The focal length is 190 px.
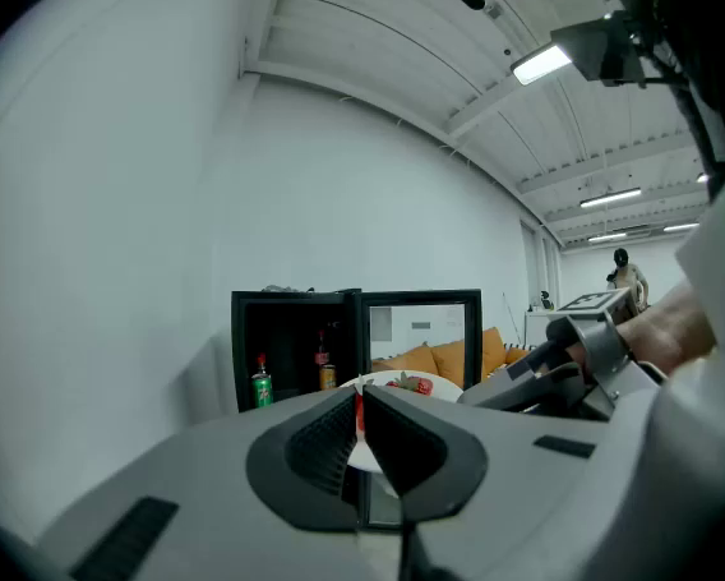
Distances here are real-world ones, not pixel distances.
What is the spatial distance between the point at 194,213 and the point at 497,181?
3618 millimetres

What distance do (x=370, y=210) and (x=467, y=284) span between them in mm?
1182

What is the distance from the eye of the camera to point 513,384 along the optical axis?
0.112 meters

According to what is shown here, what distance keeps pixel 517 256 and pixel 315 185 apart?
3007mm

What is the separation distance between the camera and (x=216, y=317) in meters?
0.797

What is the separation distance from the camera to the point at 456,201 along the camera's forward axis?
178.2 cm

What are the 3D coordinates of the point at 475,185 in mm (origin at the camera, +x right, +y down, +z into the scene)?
(1417, -1295, 2039)

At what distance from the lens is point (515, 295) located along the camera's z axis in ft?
7.634

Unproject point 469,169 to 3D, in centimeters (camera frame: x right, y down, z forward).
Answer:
(135.7, -152.0, 202.3)

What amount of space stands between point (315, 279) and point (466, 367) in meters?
0.844

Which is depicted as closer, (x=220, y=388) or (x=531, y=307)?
(x=220, y=388)

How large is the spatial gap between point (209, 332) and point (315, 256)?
69.2 cm

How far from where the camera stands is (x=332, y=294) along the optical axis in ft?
1.925

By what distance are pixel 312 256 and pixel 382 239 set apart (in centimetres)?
51.2

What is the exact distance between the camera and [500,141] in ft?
5.560

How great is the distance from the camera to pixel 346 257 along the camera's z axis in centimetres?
116.5

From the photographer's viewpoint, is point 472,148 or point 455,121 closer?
point 455,121

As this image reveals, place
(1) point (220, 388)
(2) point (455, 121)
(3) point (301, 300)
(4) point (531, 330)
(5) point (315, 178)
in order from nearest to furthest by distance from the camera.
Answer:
(3) point (301, 300), (1) point (220, 388), (5) point (315, 178), (2) point (455, 121), (4) point (531, 330)

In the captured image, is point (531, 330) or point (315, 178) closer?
point (315, 178)

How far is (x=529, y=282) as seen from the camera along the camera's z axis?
2.730 metres

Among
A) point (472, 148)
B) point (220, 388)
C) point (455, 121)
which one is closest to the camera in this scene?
point (220, 388)

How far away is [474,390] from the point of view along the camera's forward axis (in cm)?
14.5

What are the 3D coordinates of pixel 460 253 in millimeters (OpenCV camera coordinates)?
(934, -351, 1721)
